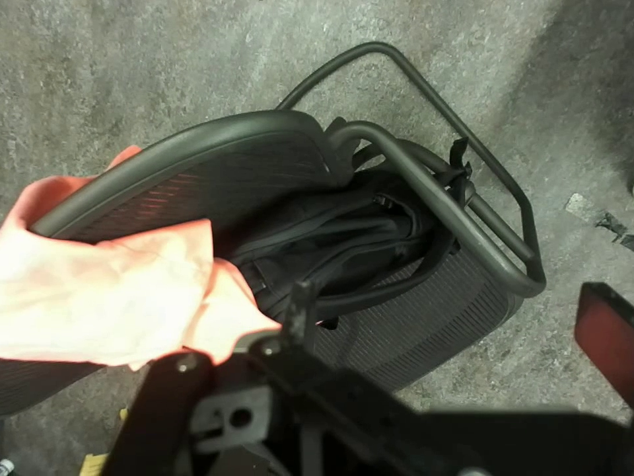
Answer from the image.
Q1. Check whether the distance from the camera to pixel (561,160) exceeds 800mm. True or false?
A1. True.

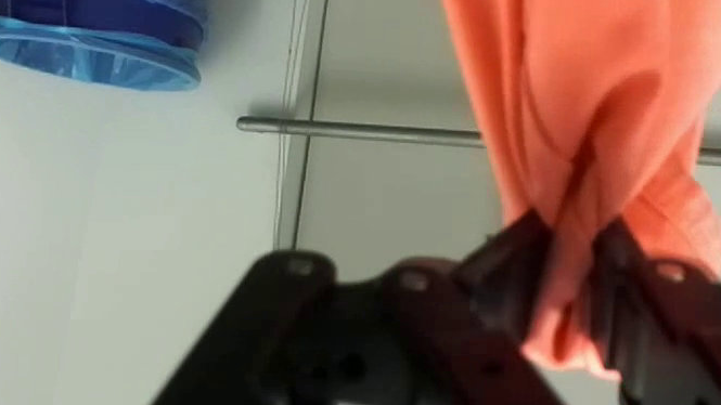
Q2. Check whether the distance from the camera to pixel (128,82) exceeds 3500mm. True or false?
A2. False.

